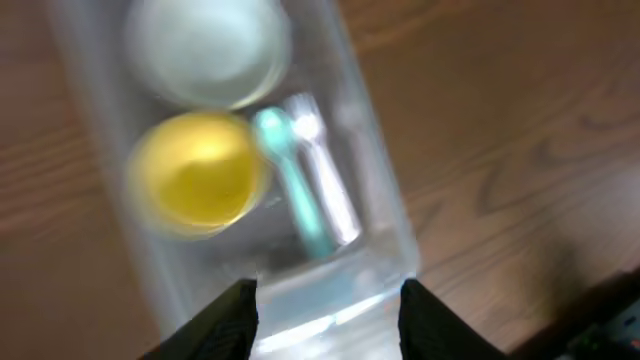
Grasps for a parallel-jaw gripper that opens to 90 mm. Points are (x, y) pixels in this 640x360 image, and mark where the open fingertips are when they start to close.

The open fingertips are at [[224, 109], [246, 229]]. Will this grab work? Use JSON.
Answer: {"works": true}

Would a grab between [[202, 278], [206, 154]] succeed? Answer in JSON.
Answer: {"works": false, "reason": "finger_hits_object"}

